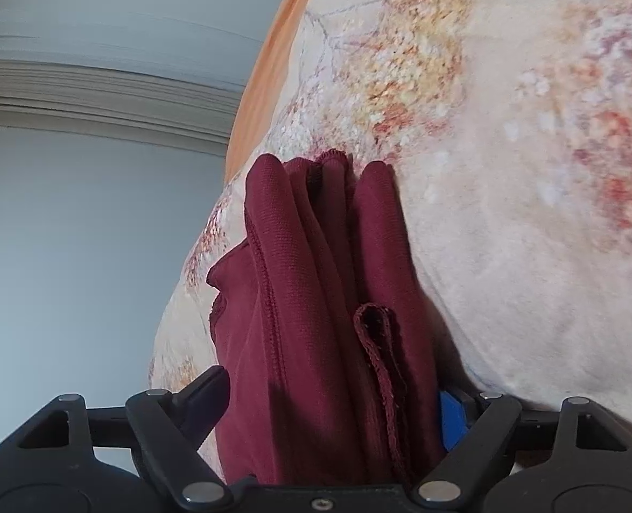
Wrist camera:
### Camera distance of the point at x=15, y=240?
a. 0.19 metres b. 0.81 metres c. 1.67 metres d. 0.39 metres
c

### The point at x=8, y=359 nearer to the lens than the point at x=21, y=224?
a. Yes b. No
a

### What depth does the camera see the point at x=541, y=144 at?
a. 0.17 metres b. 0.06 metres c. 0.10 metres d. 0.30 metres
c

### Give the 3D distance separating the point at x=8, y=359 and the point at x=541, y=144.
a. 1.96 metres b. 2.82 metres
a

### What's the distance to the point at x=215, y=137 from the camera position?
a. 1.14 metres b. 5.37 metres c. 2.47 metres d. 0.53 metres
c

### How far back from the lens is the point at x=387, y=371?
a. 0.23 metres b. 0.11 metres c. 0.05 metres
b

### Calculate the distance from the point at x=107, y=278 to the point at x=15, y=240.
a. 2.18 metres b. 0.31 metres c. 1.13 metres d. 0.59 metres
d

